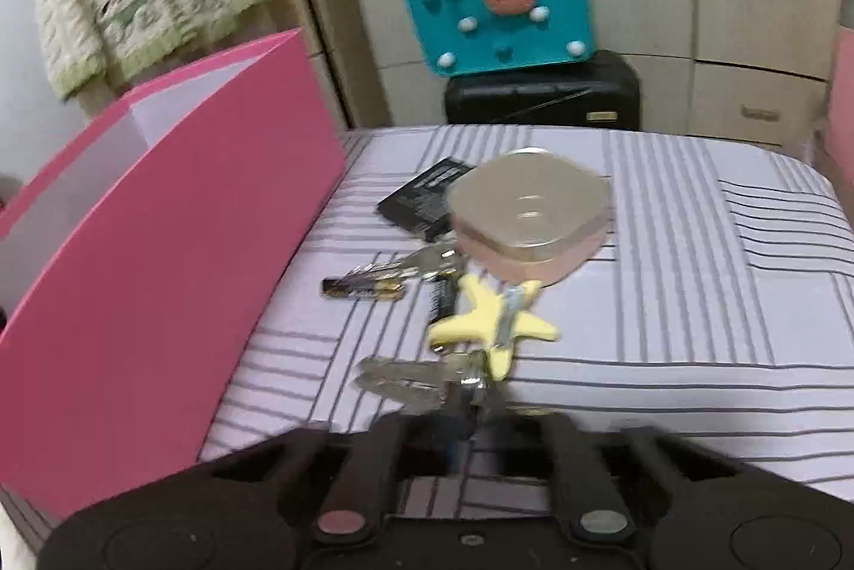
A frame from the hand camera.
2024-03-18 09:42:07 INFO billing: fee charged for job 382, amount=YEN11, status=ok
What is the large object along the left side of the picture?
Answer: It is a pink box with an open top.
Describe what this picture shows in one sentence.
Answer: A black gripper reaches over a striped cloth scattered with small items, including batteries, clear clips, a yellow star and a lidded container, beside a large pink box.
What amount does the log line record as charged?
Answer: YEN11
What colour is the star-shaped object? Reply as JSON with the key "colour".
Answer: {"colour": "yellow"}
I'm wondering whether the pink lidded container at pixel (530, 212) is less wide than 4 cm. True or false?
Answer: False
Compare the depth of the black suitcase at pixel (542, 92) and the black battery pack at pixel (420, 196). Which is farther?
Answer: The black suitcase
